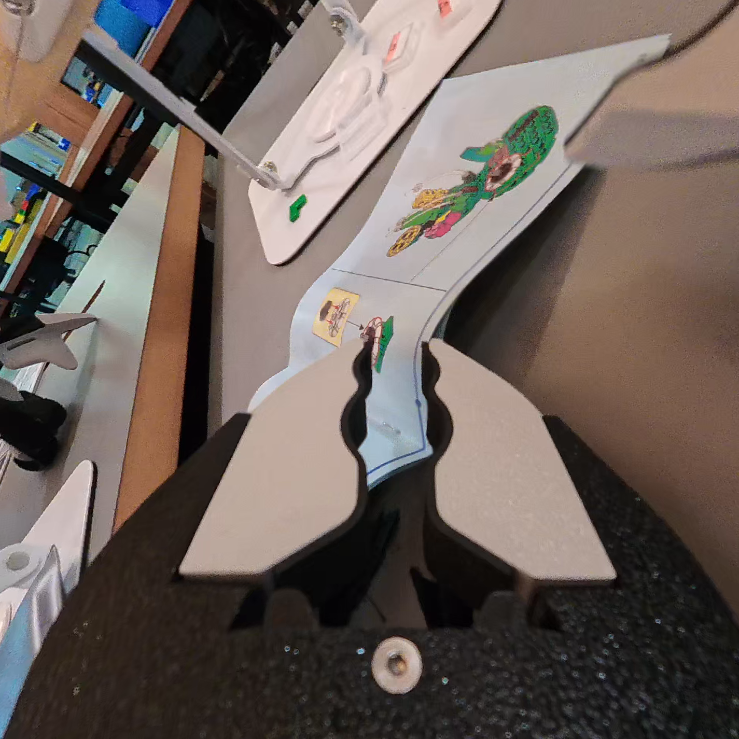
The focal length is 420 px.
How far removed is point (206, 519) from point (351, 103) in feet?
1.016

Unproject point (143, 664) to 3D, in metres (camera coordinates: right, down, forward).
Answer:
(-0.028, 0.037, 0.054)

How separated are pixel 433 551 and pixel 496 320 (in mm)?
113

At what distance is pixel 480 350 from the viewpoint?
16.7 centimetres

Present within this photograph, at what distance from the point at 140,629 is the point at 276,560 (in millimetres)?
19

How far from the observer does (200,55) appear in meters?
1.406

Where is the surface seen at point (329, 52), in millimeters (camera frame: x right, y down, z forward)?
(-36, -294, 395)

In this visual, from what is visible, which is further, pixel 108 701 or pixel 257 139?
pixel 257 139

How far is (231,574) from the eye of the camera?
0.064 metres

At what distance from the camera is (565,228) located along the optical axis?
0.519 ft

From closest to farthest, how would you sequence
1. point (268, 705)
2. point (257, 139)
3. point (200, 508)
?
1. point (268, 705)
2. point (200, 508)
3. point (257, 139)

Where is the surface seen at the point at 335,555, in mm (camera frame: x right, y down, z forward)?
(-5, 31, 70)

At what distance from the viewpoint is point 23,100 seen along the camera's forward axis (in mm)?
210

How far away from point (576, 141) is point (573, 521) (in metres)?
0.086

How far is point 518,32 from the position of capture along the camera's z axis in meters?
0.218

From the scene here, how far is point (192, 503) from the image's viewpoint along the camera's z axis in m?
0.075

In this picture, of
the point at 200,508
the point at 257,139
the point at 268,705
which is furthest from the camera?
the point at 257,139

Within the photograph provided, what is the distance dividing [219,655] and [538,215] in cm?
16.5

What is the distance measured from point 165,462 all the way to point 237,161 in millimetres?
218

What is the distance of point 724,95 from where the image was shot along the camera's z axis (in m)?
0.068

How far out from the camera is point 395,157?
259 mm

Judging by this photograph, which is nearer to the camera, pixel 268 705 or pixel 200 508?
pixel 268 705
